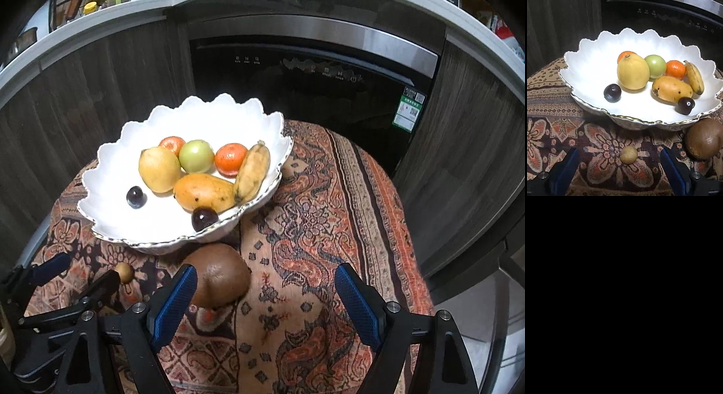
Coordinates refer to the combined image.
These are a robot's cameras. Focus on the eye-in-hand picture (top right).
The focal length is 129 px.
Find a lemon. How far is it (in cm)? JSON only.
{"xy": [633, 71], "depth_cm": 18.7}
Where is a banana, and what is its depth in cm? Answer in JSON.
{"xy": [694, 76], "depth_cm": 19.7}
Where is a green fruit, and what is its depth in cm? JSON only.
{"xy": [655, 66], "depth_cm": 21.5}
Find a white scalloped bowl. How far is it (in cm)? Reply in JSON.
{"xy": [587, 71], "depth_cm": 23.0}
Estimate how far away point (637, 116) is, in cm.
19.6
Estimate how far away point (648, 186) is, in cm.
13.7
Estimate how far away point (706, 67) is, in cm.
20.6
